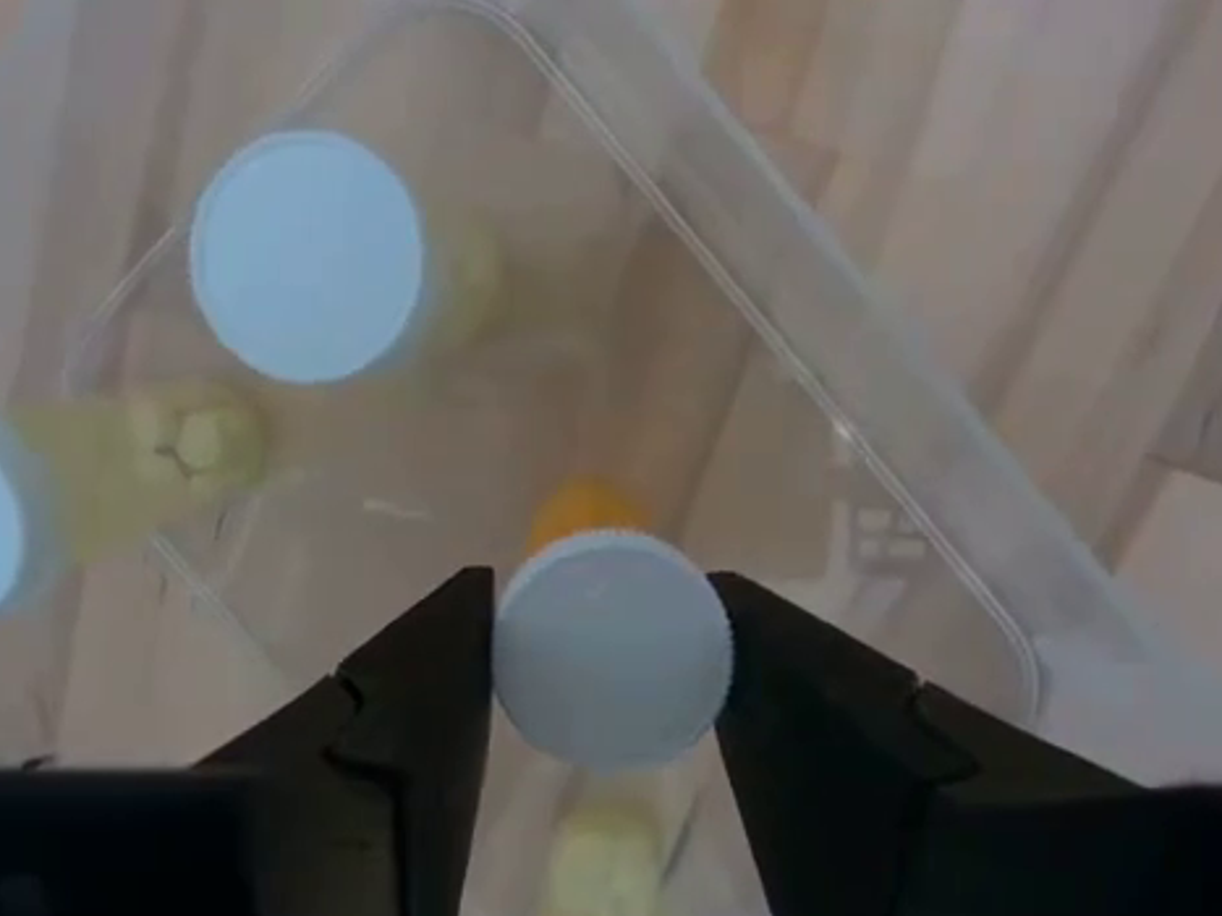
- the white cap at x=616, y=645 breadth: 1.0in.
